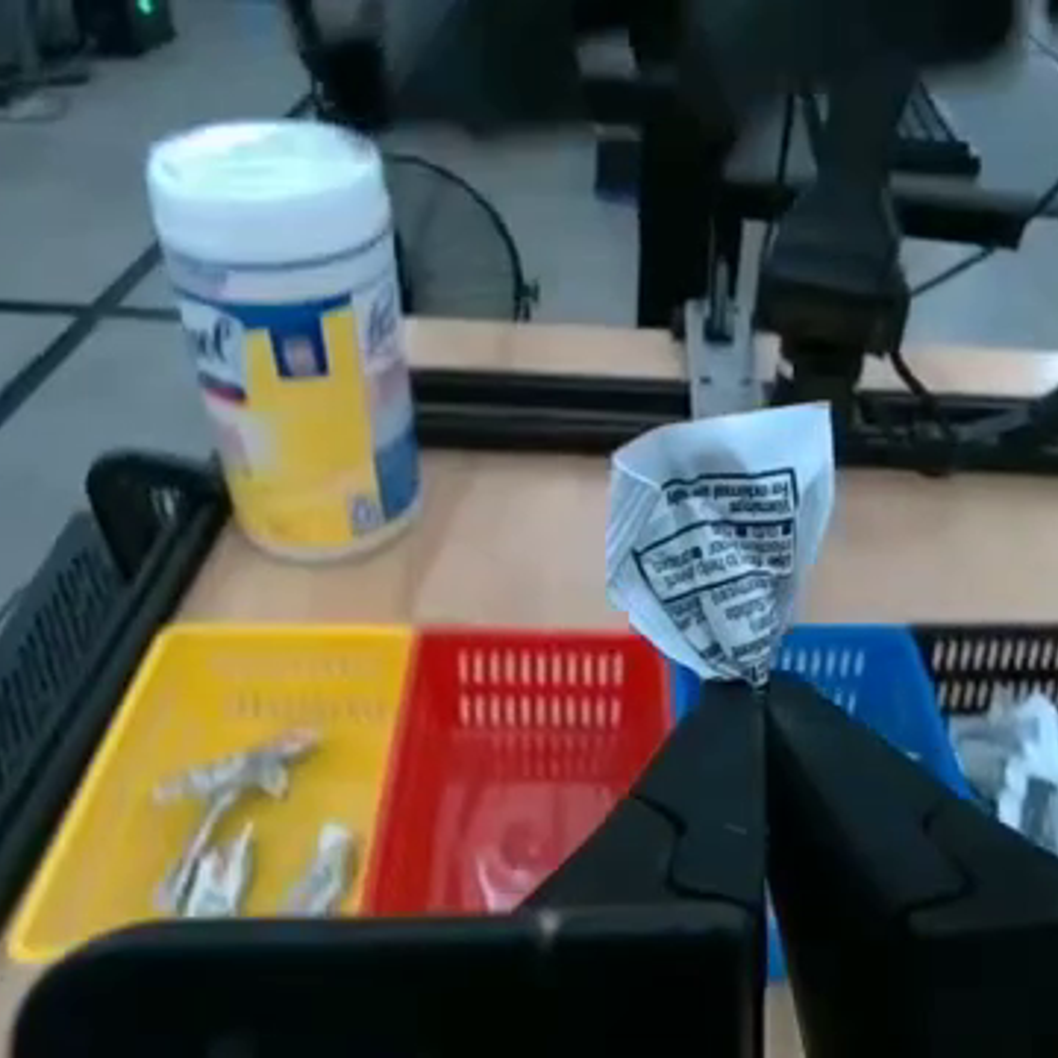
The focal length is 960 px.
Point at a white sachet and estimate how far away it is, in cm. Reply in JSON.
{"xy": [721, 501], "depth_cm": 10.6}
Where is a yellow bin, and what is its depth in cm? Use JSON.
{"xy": [236, 686], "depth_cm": 43.1}
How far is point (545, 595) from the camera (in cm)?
53.0
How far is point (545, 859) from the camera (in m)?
0.40
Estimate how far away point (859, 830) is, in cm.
6.8
